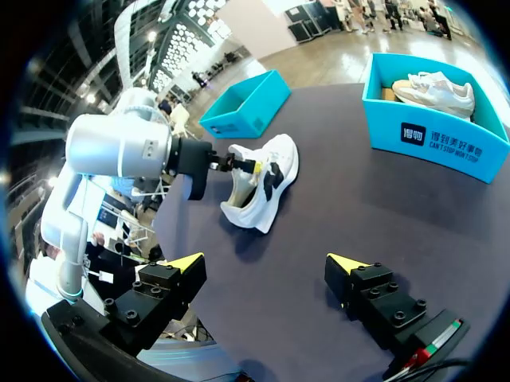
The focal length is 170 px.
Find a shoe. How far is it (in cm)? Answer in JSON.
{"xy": [279, 157], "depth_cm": 41.1}
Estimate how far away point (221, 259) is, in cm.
44.8
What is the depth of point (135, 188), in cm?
223.9
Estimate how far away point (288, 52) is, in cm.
359.0
